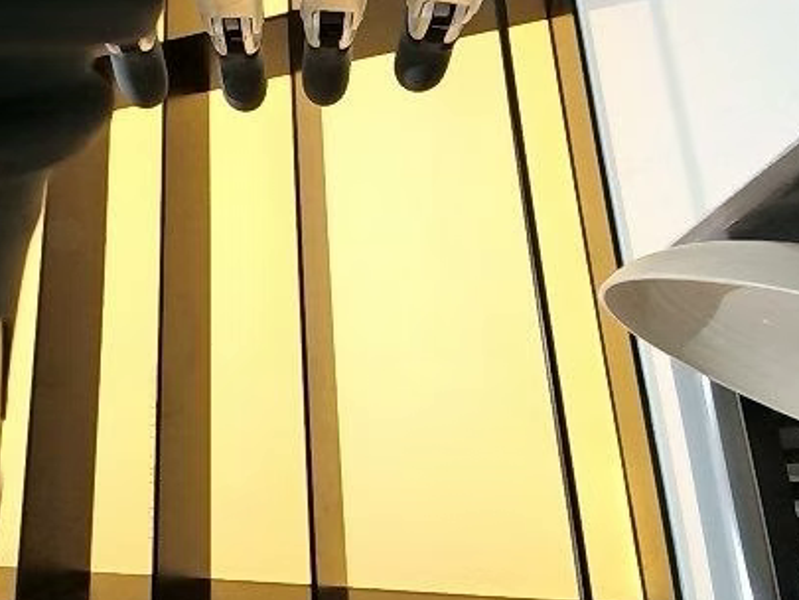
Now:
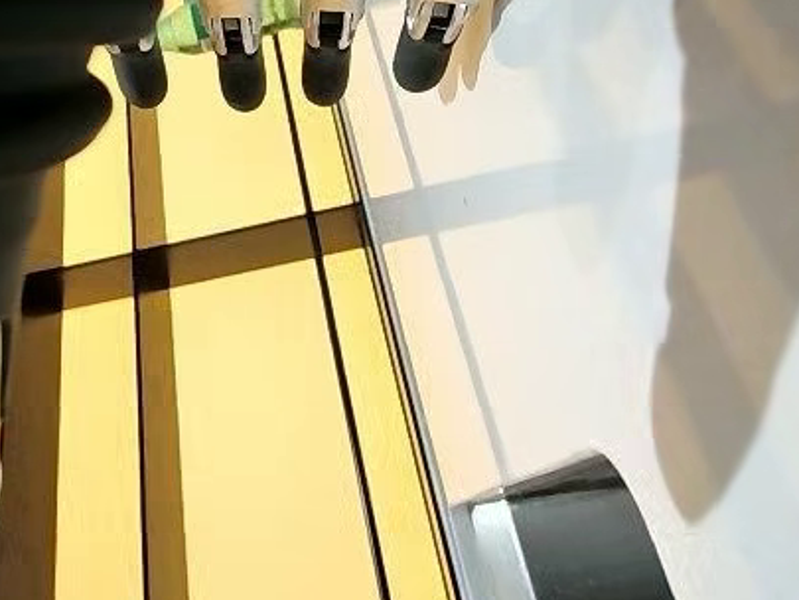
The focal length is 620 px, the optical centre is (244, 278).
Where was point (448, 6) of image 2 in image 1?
on the gripper
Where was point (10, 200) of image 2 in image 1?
on the gripper
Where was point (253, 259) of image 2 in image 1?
hidden
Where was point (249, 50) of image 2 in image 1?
on the gripper
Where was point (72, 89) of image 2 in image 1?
on the gripper
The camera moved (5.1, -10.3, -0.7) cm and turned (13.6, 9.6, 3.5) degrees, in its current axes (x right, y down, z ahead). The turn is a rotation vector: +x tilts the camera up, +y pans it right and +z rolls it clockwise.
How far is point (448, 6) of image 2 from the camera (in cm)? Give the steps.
Same point in image 1: it moves with the camera, so can't triangulate
Depth by eye ≈ 14.3 cm
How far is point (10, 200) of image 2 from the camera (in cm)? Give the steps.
Same point in image 1: it moves with the camera, so can't triangulate
Depth by eye ≈ 6.8 cm
